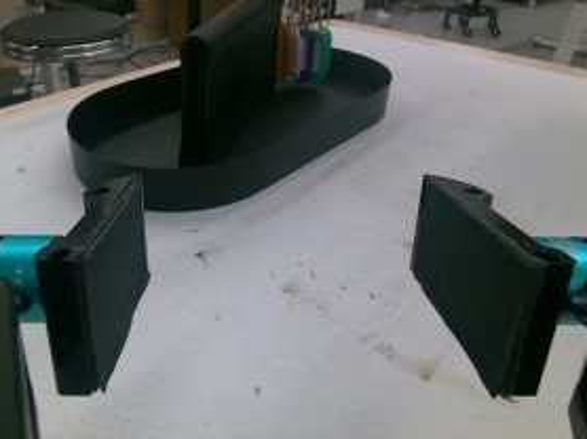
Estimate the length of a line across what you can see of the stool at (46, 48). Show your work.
True span ≈ 28.0 cm
Endpoints: (3, 48), (127, 48)
Apparent span = 127 - 3 = 124 px
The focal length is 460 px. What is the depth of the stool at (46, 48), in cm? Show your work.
Distance from the camera = focal length × true span / apparent span = 460 × 28.0 / 124 = 103.9 cm
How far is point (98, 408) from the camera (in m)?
0.17
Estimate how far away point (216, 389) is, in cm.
17.7
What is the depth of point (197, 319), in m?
0.21
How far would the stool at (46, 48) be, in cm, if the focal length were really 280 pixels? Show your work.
Distance from the camera = focal length × true span / apparent span = 280 × 28.0 / 124 = 63.2 cm
